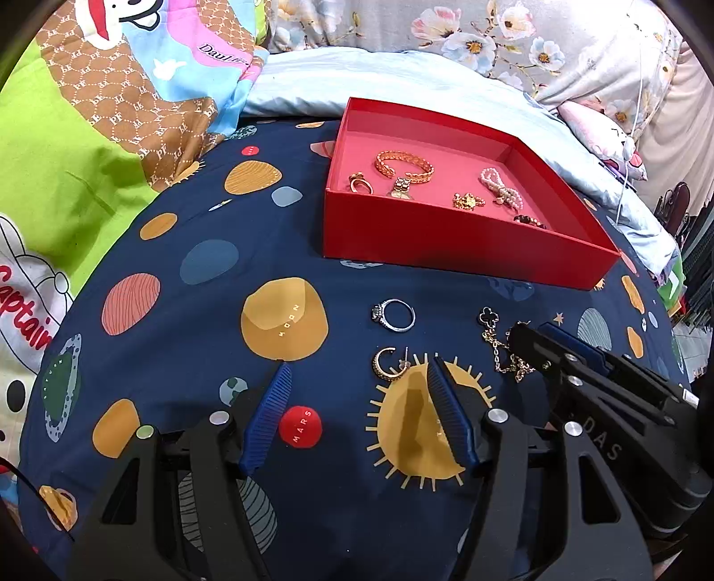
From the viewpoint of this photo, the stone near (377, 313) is 14.4cm away.
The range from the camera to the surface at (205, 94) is 23.4cm.
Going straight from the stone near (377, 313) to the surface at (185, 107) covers 33.8cm.
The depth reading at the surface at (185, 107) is 23.3cm.
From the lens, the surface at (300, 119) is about 32.3cm away.
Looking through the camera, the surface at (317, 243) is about 17.5cm away.
